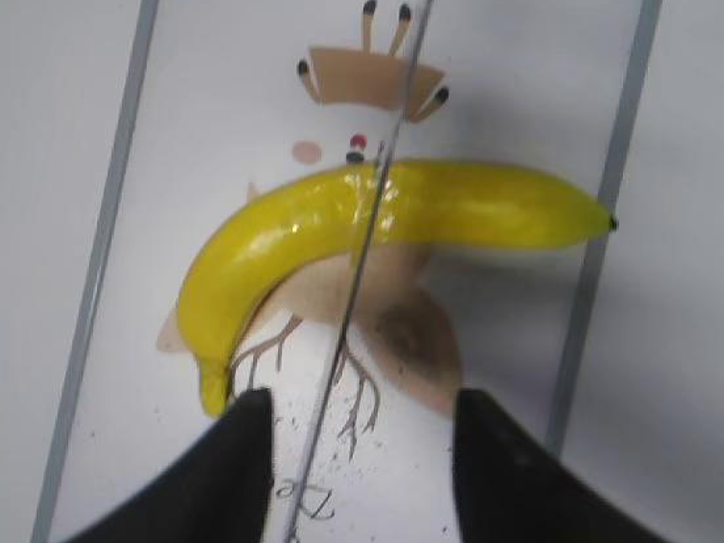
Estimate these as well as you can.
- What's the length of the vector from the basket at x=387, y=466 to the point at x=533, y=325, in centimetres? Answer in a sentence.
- The camera can't see the basket from here.
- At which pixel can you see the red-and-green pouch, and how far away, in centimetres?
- I can't find the red-and-green pouch in this picture.
